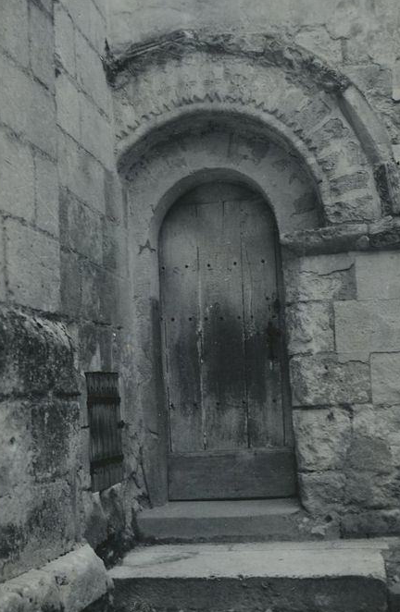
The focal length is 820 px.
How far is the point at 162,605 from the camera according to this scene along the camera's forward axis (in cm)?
373

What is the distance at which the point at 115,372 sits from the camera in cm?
445

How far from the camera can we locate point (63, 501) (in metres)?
3.22

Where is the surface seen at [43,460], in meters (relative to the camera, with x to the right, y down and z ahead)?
(-0.59, 0.58, 3.07)

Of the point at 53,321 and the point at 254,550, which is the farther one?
the point at 254,550

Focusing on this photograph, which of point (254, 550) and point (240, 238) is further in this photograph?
point (240, 238)

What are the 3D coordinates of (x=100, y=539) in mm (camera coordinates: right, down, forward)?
(-487, 1144, 3996)

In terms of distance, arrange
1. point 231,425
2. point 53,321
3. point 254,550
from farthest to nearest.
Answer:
point 231,425 > point 254,550 > point 53,321

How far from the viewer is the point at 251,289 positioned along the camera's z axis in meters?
5.00

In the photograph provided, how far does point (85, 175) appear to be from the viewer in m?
4.20

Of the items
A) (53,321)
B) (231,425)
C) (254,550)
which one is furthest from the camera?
(231,425)

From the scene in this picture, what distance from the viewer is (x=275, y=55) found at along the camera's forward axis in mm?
4644

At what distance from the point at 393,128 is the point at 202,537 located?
98.8 inches

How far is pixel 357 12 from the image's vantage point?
4.66 m

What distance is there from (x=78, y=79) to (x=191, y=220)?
4.12ft

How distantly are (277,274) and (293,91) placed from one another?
109 cm

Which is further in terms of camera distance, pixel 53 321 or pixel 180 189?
pixel 180 189

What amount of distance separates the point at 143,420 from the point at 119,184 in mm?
1392

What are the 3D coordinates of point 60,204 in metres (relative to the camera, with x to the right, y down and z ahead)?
(-0.65, -0.47, 3.81)

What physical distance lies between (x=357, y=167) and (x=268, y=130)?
0.57m

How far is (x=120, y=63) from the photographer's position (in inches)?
187

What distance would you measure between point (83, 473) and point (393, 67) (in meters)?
2.79

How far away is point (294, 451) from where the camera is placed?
469 centimetres
